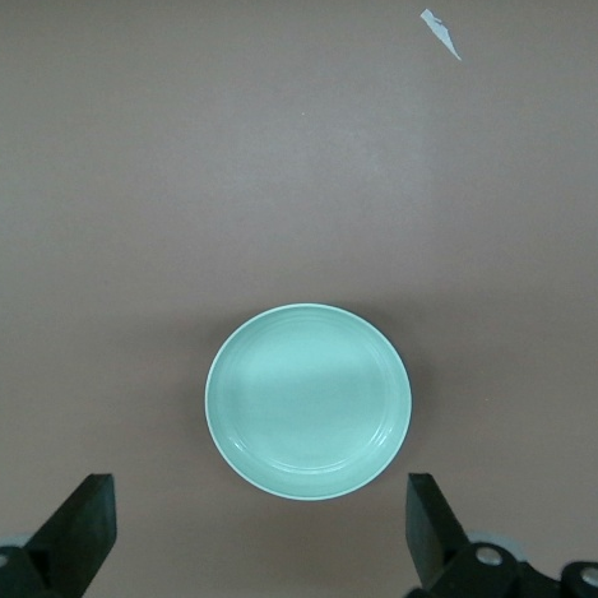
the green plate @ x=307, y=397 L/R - Right.
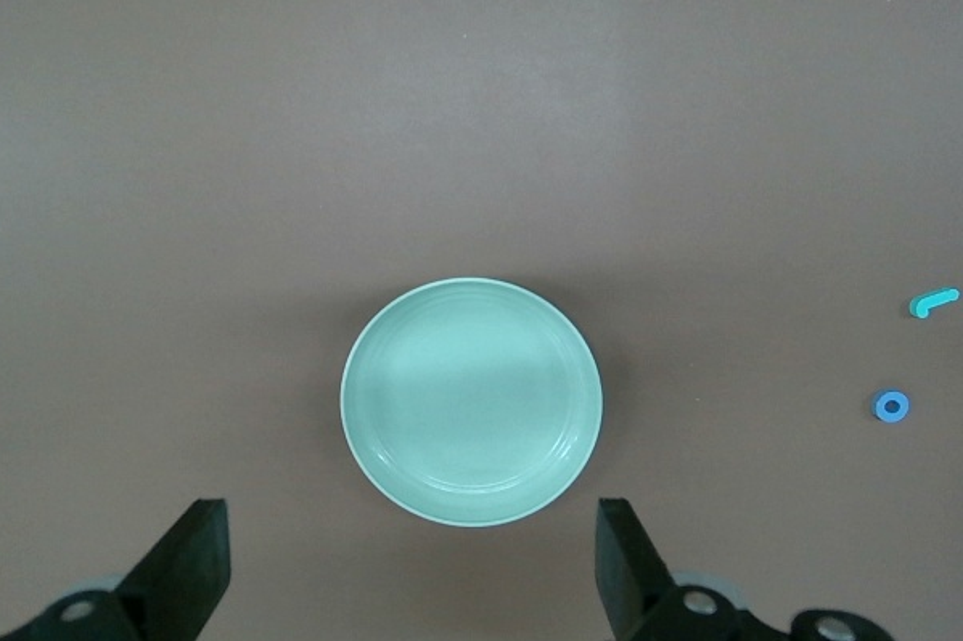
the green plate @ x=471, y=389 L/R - Right.
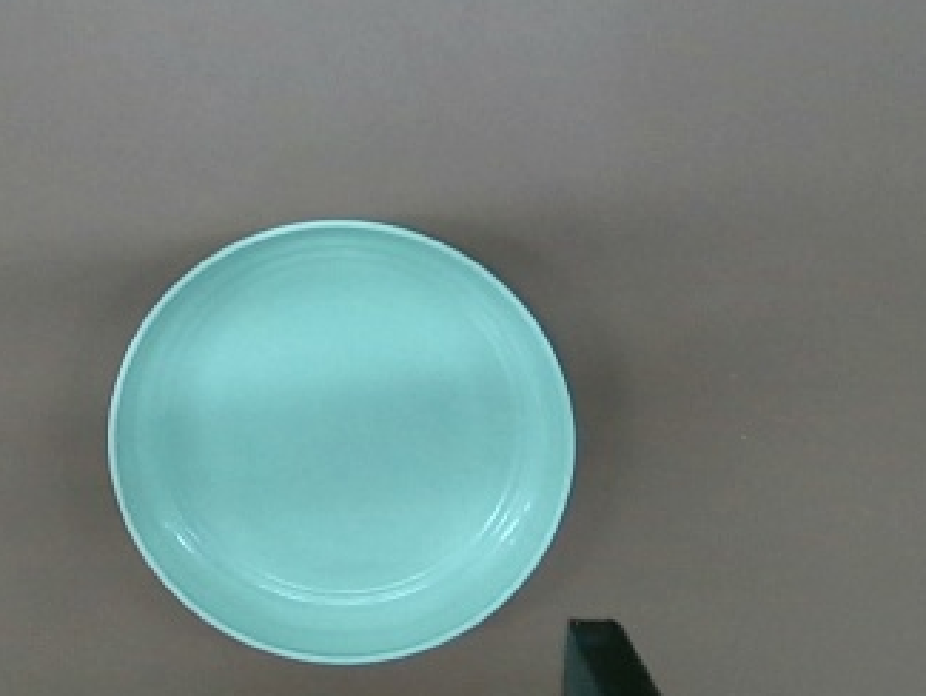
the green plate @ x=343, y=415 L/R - Right.
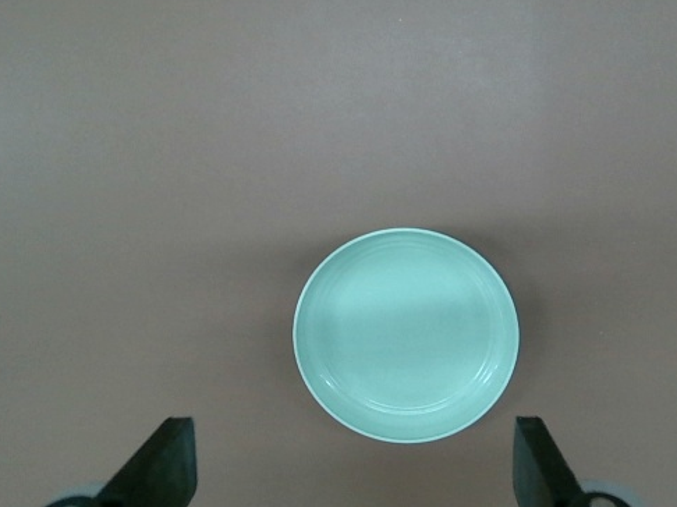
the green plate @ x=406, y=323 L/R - Right.
